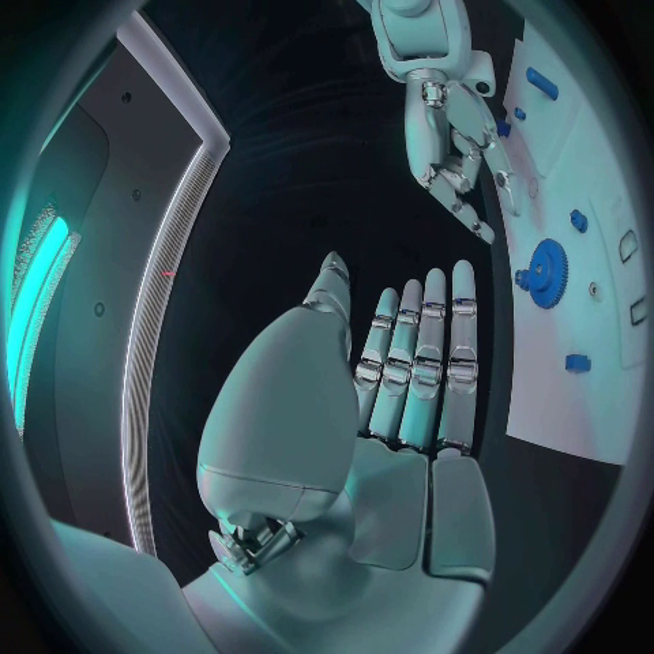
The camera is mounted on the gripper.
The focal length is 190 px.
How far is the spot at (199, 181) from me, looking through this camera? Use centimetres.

About 98.0 cm

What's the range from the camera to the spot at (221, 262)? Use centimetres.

About 87.1 cm

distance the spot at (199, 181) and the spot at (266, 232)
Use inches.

About 31.3 in

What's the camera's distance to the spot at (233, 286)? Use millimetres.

About 812 mm

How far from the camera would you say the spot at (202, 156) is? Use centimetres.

About 94.6 cm

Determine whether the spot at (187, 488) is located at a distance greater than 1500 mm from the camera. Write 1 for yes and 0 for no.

0

